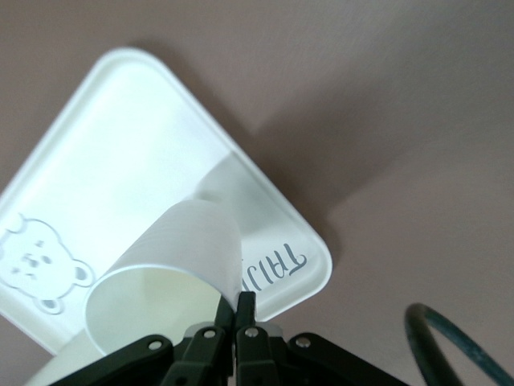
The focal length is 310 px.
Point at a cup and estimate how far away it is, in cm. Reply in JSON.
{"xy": [165, 285], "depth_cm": 18.8}
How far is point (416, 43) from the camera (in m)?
0.177
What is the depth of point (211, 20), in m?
0.190
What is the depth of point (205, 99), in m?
0.209
